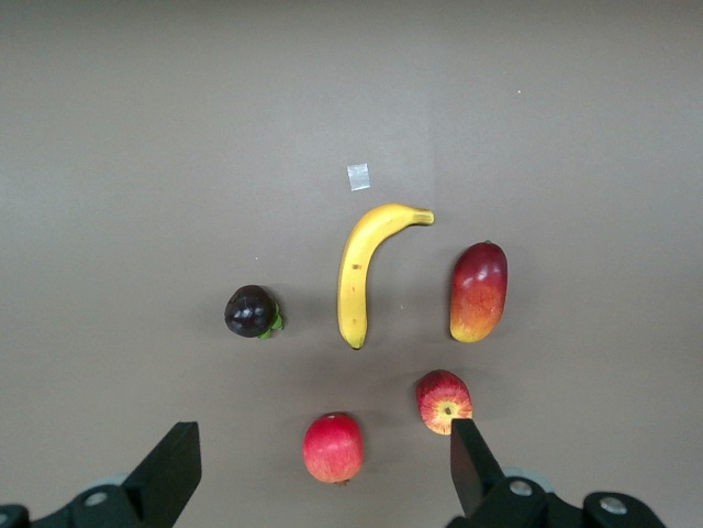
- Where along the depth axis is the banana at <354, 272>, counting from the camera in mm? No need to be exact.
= 494
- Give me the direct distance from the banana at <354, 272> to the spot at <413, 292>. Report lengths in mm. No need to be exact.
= 88
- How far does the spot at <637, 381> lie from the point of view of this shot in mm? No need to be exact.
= 539
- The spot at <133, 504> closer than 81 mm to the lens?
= no
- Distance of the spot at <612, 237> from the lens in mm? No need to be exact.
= 516
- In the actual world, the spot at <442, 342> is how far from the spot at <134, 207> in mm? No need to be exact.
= 423
